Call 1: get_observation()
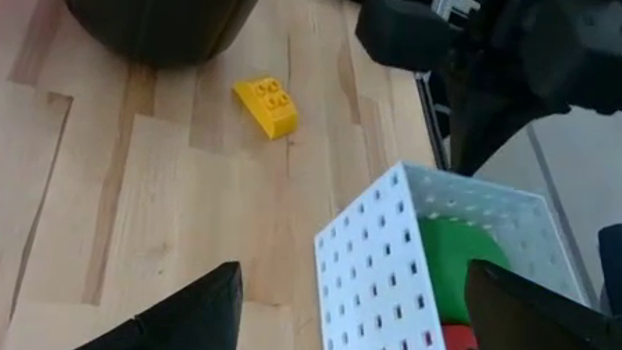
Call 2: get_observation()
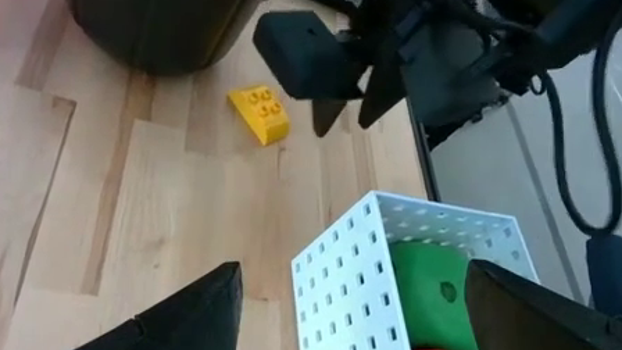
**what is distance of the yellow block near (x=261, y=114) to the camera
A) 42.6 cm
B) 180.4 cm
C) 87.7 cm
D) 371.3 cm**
A)

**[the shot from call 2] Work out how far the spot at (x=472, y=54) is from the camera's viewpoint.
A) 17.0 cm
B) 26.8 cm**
B)

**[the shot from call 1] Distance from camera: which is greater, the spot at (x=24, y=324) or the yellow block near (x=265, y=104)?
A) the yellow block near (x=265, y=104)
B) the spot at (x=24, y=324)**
A)

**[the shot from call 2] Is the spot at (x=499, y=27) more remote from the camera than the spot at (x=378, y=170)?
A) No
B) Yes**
A)

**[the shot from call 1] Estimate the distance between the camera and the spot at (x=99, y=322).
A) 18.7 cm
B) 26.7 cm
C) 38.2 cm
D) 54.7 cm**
B)

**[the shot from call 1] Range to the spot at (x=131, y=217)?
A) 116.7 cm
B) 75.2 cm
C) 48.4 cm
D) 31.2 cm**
D)

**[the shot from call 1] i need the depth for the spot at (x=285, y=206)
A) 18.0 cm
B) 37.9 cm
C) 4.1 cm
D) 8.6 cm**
B)

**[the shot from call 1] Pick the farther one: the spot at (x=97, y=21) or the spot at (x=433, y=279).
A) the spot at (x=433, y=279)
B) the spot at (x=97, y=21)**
B)

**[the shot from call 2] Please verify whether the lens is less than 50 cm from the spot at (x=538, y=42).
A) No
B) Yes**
B)

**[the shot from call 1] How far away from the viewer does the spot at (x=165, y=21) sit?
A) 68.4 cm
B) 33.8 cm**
B)

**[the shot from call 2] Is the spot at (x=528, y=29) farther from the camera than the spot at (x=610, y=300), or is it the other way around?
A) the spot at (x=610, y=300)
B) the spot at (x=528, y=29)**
A)

